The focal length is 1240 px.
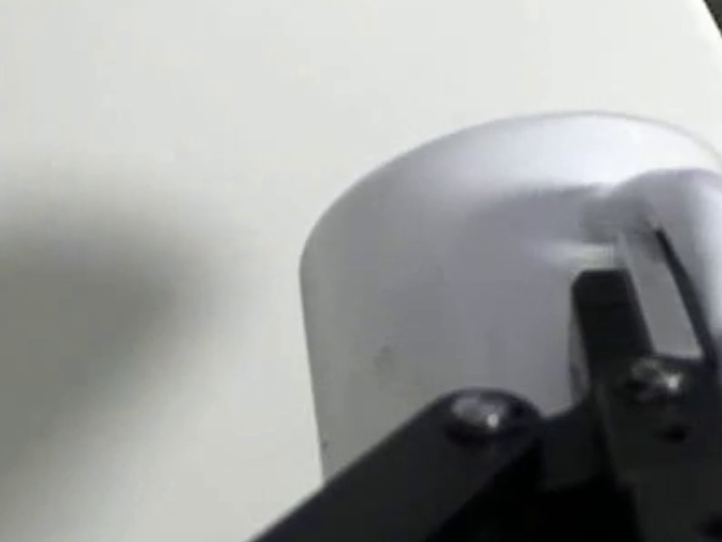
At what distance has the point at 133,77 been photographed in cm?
31.1

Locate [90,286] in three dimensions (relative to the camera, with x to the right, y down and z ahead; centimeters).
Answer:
(-7.3, 0.4, 35.2)

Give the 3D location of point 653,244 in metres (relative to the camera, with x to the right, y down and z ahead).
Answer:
(0.039, -0.004, 0.164)

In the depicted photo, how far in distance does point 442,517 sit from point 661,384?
0.03 meters

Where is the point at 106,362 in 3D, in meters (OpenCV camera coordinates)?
(-0.072, 0.026, 0.372)

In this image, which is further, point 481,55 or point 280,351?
point 280,351

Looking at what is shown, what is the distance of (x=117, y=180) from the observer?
1.086 ft

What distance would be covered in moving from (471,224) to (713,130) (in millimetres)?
216

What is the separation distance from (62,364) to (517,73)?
0.505ft

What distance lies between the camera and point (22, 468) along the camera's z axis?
39.2 centimetres

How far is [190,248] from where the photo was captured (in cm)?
35.2

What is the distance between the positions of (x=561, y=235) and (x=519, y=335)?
0.02 meters

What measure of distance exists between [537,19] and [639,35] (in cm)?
3.3

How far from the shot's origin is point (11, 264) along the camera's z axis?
1.117ft

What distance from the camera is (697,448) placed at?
111 mm

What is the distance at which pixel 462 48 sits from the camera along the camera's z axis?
33.0 centimetres

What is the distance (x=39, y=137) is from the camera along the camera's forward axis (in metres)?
0.32

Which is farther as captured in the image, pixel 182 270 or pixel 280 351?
pixel 280 351

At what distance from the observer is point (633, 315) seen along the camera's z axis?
0.15 metres

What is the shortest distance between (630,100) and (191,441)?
0.17 metres
